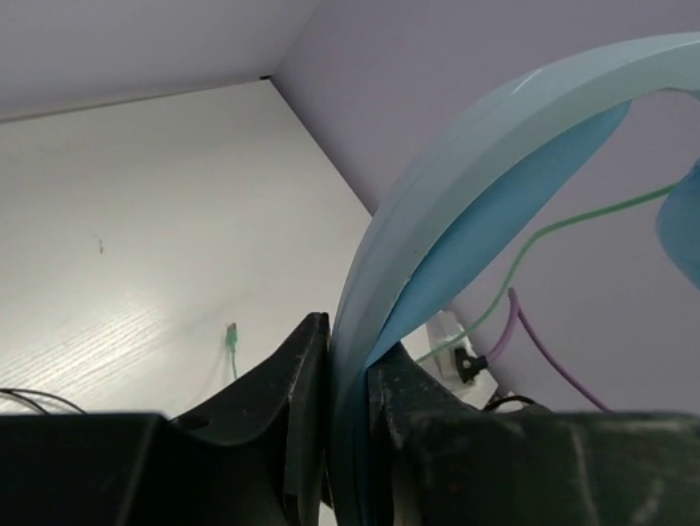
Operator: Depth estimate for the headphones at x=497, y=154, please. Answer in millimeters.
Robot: Its depth is about 98 mm.
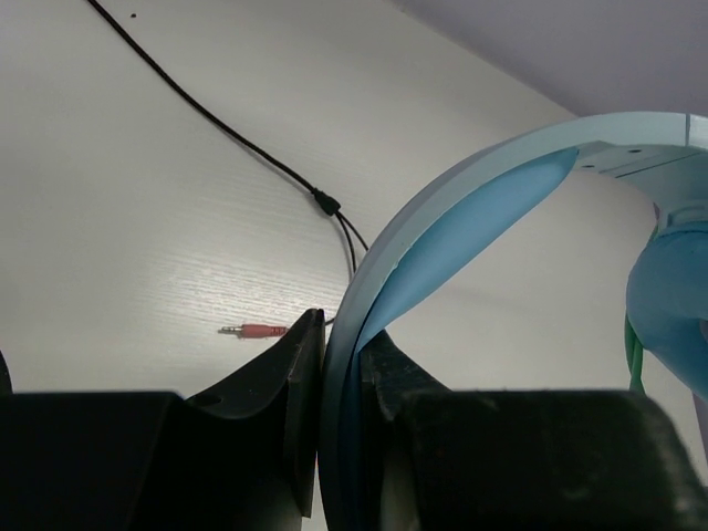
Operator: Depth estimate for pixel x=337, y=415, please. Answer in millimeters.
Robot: Its depth is about 113 mm.
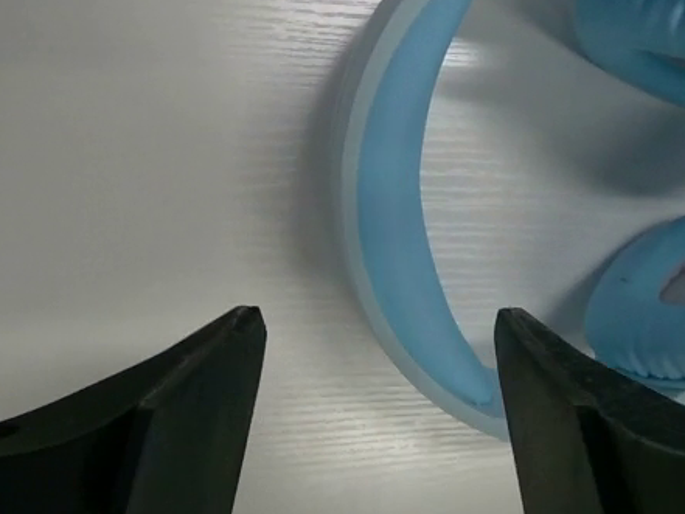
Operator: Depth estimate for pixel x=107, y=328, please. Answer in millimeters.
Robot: Its depth is about 217 mm.
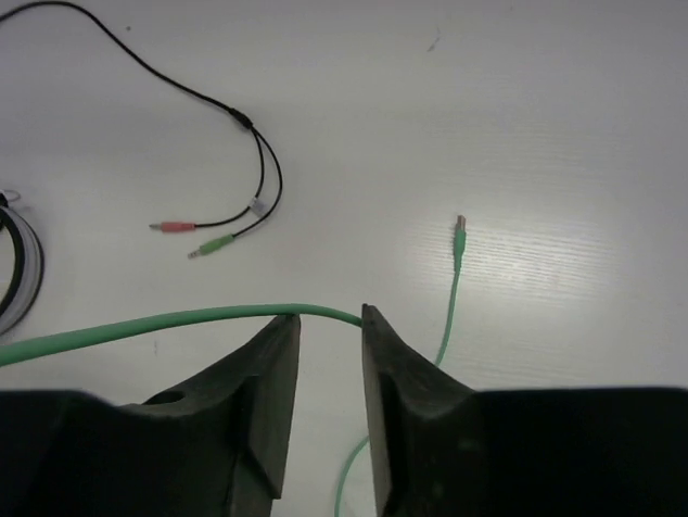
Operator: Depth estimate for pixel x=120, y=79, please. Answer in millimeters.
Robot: Its depth is about 473 mm.
